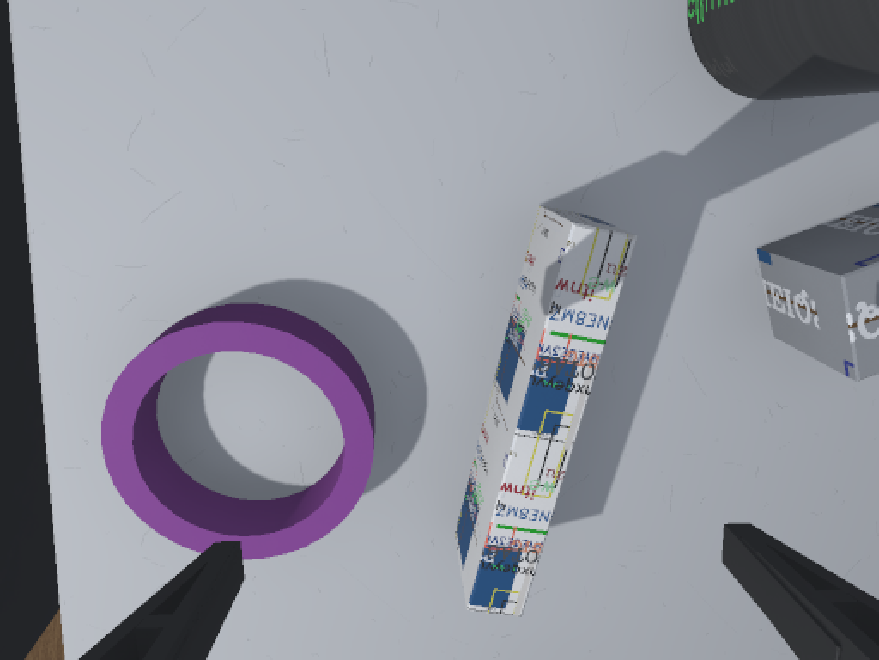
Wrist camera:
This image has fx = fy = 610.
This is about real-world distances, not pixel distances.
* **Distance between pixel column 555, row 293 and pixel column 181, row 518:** 0.163 metres
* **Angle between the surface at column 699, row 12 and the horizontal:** 90 deg
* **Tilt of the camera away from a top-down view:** 19 deg
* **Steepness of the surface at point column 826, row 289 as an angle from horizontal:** 90 deg
